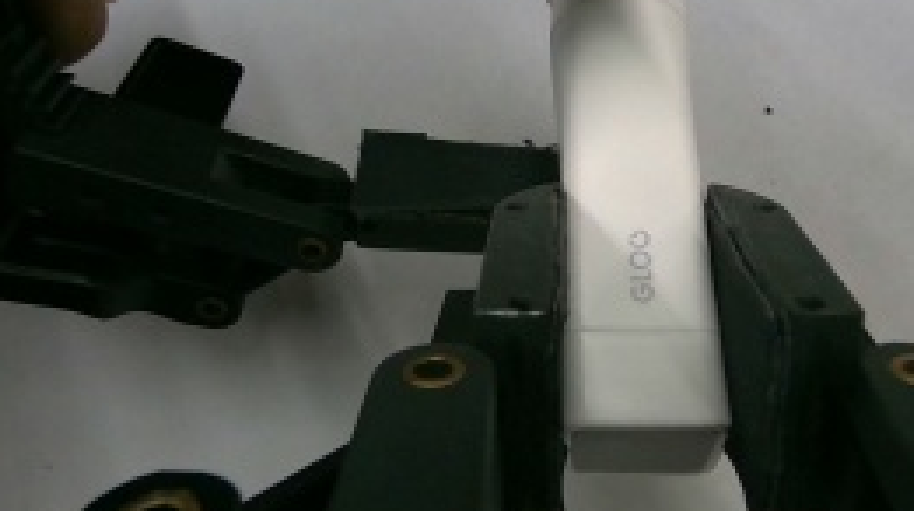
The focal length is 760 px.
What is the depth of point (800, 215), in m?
0.17
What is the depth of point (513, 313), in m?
0.07
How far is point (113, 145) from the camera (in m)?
0.12
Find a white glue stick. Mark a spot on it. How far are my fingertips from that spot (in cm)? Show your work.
Where the fingertips would meet: at (629, 243), depth: about 11.2 cm
White glue stick: at (625, 131), depth: about 9.0 cm
Forward = object depth - fingertip depth = 9.0 - 11.2 = -2.2 cm
Right of the fingertips: about -0.2 cm
Down from the fingertips: about -1.5 cm
Distance = sqrt(forward^2 + right^2 + down^2) = sqrt((-2.2)^2 + (-0.2)^2 + (-1.5)^2) = 2.7 cm
